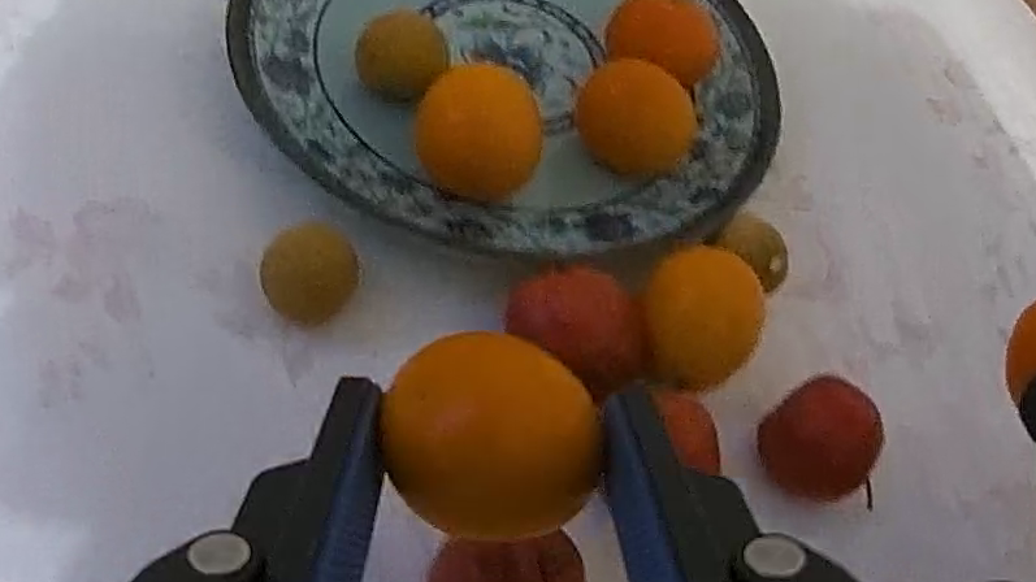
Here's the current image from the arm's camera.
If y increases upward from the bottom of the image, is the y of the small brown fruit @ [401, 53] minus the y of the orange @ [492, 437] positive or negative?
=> positive
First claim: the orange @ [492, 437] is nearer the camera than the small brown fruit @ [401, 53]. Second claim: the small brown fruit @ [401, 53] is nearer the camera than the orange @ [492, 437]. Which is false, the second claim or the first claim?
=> the second claim
